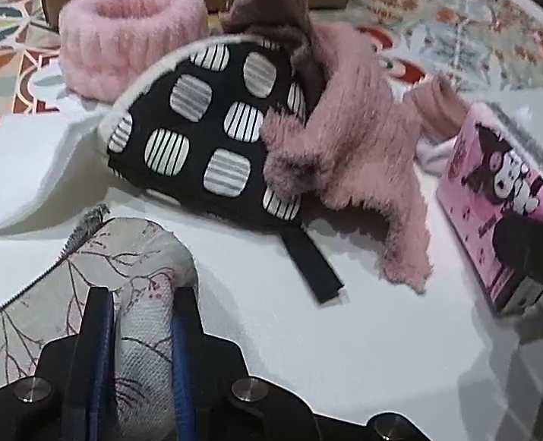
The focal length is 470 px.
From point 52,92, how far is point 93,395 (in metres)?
0.214

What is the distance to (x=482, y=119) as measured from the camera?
18.3 centimetres

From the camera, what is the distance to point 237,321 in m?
0.164

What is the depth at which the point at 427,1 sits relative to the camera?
395mm

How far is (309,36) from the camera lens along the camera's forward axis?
0.619 feet

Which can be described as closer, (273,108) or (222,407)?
(222,407)

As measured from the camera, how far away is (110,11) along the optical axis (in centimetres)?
22.2

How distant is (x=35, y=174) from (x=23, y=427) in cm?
15.8

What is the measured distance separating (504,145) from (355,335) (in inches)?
3.67

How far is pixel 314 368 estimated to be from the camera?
0.512 ft

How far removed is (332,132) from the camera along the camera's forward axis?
0.170 meters

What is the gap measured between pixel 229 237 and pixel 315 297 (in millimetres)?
42

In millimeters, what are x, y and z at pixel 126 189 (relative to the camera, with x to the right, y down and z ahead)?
(-63, -13, 195)

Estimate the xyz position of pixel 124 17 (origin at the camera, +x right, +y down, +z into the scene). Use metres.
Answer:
(-0.076, -0.111, 0.228)

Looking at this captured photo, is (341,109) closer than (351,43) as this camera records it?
Yes

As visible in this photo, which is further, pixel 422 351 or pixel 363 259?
pixel 363 259

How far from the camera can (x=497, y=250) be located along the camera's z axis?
6.39 inches

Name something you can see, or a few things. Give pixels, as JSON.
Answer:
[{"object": "floral pouch", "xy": [61, 319]}]
